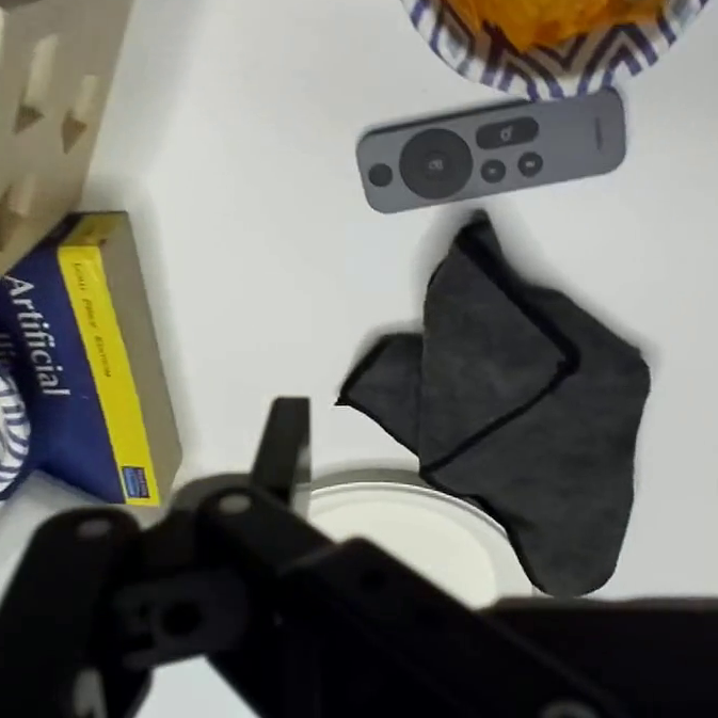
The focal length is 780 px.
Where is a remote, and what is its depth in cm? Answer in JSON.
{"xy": [492, 149], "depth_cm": 41.9}
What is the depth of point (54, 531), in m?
0.106
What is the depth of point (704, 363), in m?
0.480
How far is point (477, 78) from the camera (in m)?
0.369
